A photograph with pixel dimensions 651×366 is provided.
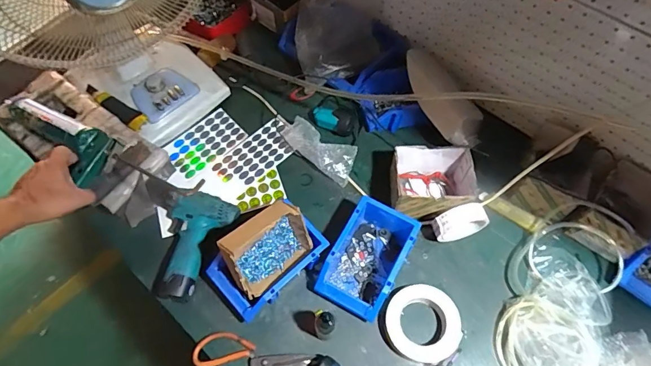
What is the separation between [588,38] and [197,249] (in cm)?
73.9

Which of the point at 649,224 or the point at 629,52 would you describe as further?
the point at 649,224

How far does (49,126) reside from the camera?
72.4cm

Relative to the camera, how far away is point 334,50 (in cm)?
90.5

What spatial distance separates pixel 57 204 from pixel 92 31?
315 mm

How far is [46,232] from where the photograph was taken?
1439 mm

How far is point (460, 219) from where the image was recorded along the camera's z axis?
724 millimetres

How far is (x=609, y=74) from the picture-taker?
2.250ft

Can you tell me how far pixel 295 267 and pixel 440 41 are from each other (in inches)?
22.29

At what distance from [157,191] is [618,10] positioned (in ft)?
2.712

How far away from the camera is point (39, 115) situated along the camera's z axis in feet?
2.408

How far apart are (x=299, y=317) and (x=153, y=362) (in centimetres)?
88.1

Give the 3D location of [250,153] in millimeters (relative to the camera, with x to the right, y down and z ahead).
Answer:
(-157, -62, 880)

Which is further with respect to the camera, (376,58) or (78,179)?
(376,58)

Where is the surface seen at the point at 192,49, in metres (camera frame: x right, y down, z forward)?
(-0.299, -0.300, 0.936)

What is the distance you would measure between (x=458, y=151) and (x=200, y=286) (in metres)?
0.536

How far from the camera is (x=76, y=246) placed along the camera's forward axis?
1.463m

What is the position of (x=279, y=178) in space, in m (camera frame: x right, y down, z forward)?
(-0.093, -0.009, 0.850)

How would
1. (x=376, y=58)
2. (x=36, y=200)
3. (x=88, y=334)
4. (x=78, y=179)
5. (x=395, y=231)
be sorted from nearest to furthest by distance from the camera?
(x=36, y=200) < (x=78, y=179) < (x=395, y=231) < (x=376, y=58) < (x=88, y=334)

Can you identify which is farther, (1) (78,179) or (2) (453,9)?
(2) (453,9)

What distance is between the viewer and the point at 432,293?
71.3 centimetres

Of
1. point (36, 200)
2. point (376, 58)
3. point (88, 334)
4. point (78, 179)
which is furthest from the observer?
point (88, 334)

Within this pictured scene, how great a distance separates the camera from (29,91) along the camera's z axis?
2.731ft
